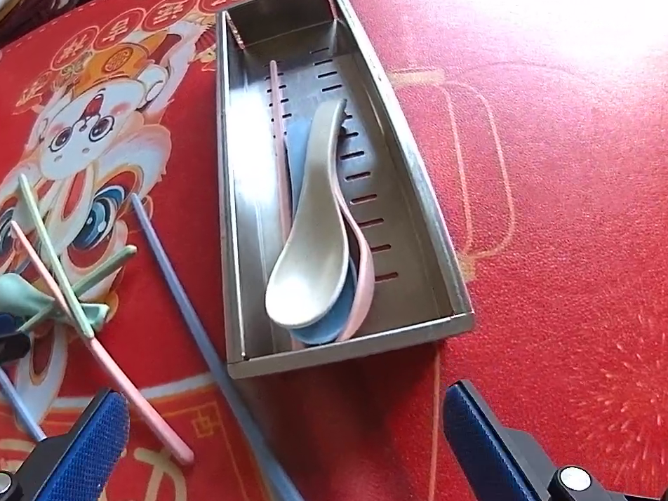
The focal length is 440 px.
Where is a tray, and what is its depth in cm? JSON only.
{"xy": [306, 27], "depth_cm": 30.5}
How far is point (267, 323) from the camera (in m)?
0.206
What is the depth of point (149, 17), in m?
0.406
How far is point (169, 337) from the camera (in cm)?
22.8
